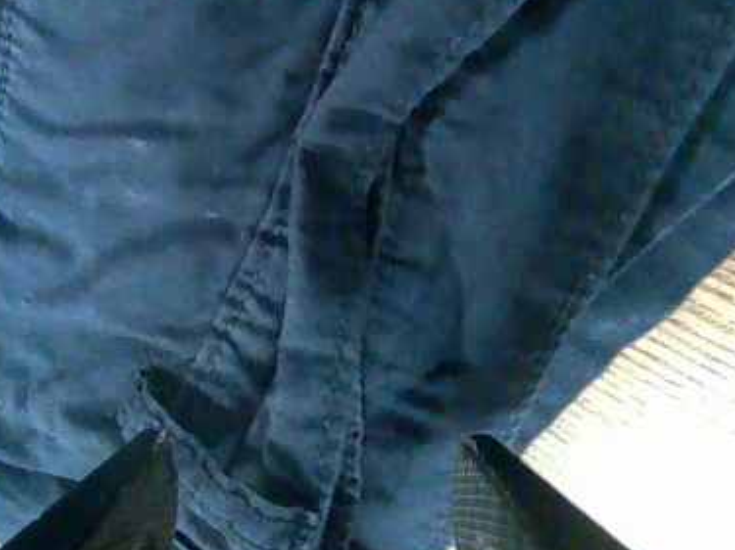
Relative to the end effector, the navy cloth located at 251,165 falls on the left.
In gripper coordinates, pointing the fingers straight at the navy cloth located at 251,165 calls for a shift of 1.1 cm left and 3.4 cm up.
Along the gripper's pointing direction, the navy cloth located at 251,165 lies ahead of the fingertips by 3.6 cm.
